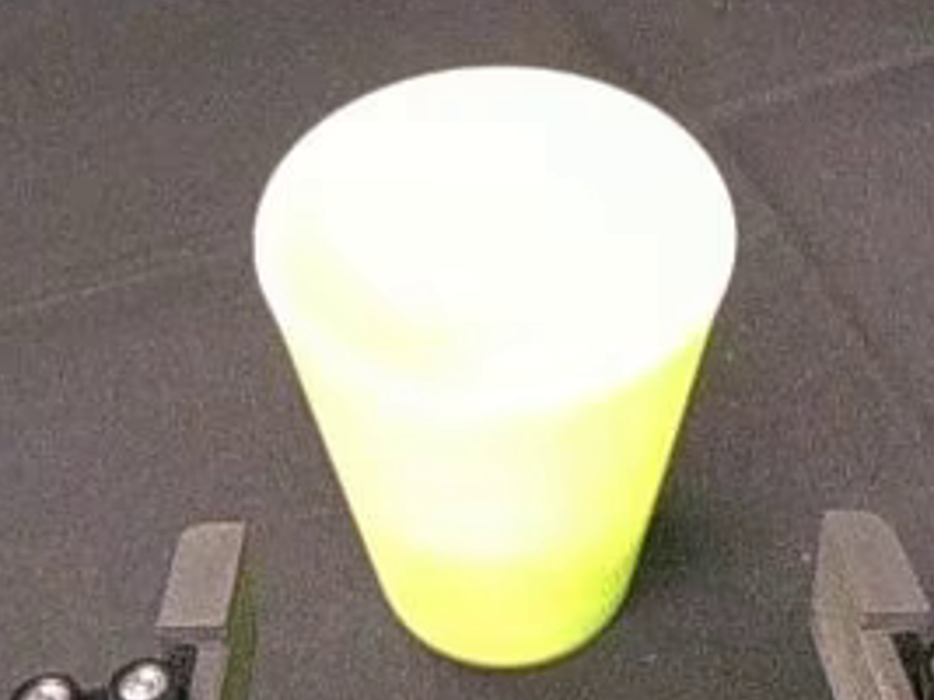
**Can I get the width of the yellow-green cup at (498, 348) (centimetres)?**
That'd be about 5.8 centimetres.

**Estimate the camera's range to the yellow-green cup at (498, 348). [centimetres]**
It's 21.3 centimetres away.

